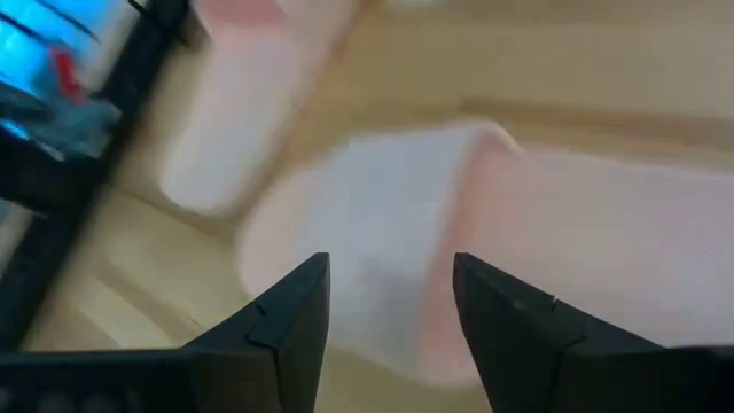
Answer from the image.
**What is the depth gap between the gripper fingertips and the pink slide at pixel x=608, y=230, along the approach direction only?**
4 centimeters

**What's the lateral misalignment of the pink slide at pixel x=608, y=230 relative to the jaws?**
9 centimeters to the right

